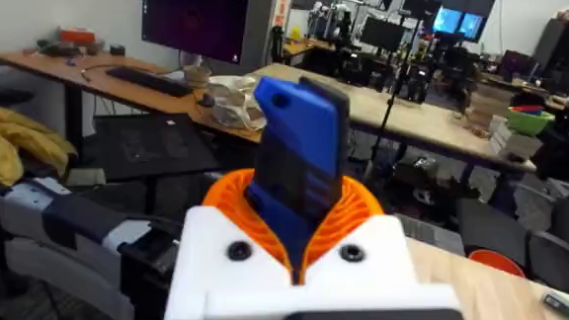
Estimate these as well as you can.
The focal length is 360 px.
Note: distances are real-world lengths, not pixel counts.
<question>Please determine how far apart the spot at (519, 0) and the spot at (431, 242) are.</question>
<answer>Somewhere around 224.4 in.</answer>
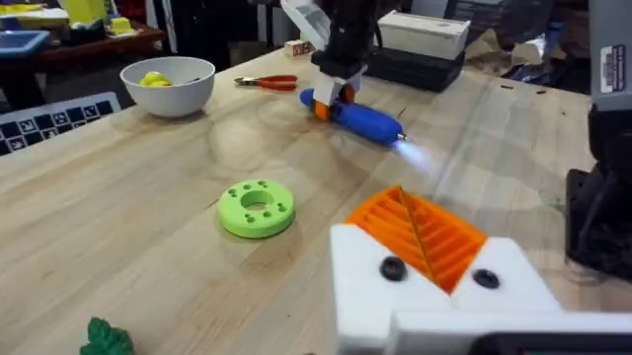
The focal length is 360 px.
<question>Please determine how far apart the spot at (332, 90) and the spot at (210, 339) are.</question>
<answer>Somewhere around 16.0 in.</answer>
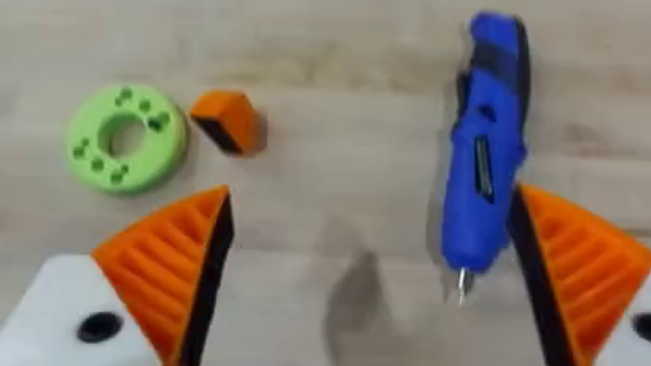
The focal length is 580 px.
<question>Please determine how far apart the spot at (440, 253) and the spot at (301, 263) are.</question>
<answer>Somewhere around 4.0 in.</answer>
